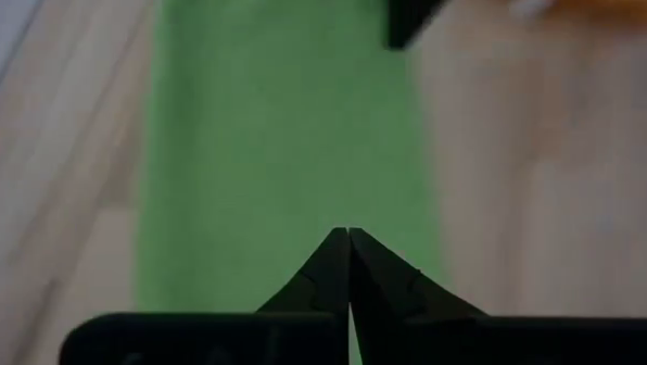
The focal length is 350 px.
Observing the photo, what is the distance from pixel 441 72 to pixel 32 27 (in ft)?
0.970

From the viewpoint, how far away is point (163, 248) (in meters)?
0.213

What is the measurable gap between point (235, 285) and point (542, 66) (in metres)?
0.273

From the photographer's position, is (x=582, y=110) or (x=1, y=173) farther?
(x=582, y=110)

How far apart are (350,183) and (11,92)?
235 mm

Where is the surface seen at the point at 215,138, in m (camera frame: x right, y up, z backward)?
(-0.072, 0.029, -0.234)

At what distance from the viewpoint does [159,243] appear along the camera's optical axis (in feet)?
0.700

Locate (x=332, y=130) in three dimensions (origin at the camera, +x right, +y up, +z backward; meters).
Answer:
(0.006, 0.035, -0.241)

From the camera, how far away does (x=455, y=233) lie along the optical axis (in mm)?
228

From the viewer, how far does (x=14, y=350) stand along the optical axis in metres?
0.192

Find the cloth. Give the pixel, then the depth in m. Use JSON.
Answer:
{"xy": [275, 130], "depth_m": 0.238}

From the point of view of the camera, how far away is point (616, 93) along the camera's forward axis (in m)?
0.266

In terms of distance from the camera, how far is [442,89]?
25.7 cm

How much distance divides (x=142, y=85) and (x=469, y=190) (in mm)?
235

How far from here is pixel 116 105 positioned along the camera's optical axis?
23.6 centimetres

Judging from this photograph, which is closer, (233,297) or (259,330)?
(259,330)

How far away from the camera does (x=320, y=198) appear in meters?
0.228

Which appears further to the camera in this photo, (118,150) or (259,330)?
(118,150)
